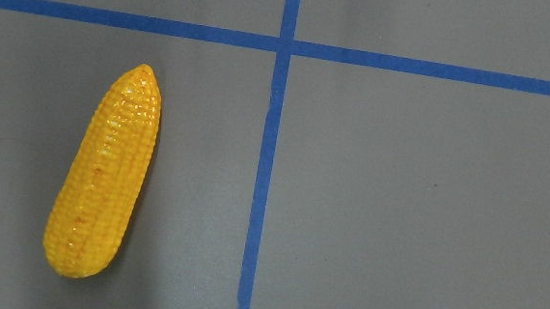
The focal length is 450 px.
- Width of the corn at (104,175) please.
- I'd say 4.3 cm.
- what depth is the corn at (104,175) at
- The corn at (104,175) sits about 26.1 cm away.
- How long is it, the corn at (104,175)?
- Best guess, 13.5 cm.
